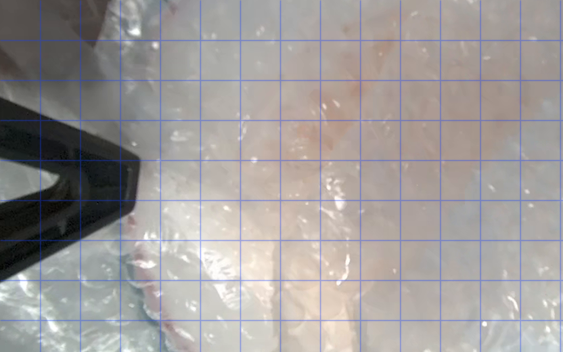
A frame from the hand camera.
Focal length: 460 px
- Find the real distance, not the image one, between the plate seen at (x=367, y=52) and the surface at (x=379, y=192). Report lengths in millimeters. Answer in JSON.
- {"result_mm": 44}
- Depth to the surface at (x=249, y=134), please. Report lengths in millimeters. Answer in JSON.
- {"result_mm": 154}
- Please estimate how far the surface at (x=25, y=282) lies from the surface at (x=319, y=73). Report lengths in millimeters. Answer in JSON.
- {"result_mm": 123}
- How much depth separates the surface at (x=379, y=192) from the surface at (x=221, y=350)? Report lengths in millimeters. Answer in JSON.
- {"result_mm": 25}
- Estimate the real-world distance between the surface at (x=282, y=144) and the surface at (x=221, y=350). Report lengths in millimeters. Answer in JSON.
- {"result_mm": 75}
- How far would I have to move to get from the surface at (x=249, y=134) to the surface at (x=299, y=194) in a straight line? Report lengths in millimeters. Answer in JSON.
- {"result_mm": 25}
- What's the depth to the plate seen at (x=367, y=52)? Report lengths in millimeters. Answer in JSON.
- {"result_mm": 141}
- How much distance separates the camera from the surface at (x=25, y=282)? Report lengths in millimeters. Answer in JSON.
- {"result_mm": 181}
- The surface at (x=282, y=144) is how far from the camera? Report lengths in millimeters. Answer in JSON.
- {"result_mm": 153}
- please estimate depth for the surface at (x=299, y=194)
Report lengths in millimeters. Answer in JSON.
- {"result_mm": 158}
